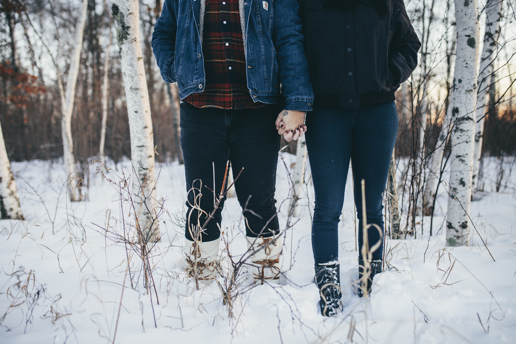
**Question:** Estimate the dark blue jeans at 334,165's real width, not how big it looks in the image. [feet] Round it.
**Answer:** About 1 foot, judging by the image.

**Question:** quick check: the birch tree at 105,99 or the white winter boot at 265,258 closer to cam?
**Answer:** The white winter boot is nearer.

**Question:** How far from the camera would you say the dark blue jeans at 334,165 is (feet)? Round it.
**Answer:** 4 feet, roughly.

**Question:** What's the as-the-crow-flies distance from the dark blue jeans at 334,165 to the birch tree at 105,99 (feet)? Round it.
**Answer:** About 16 feet.

